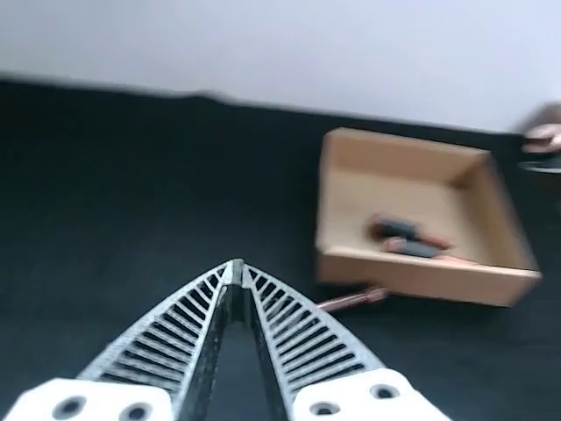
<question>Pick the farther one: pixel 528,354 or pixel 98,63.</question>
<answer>pixel 98,63</answer>
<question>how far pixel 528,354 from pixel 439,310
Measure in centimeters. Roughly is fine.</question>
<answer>approximately 7 cm</answer>
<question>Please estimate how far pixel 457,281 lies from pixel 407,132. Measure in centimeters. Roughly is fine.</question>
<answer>approximately 23 cm</answer>
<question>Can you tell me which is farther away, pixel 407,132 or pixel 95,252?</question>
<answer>pixel 407,132</answer>
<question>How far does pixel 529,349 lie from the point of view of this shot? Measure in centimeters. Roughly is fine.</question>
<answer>approximately 29 cm</answer>
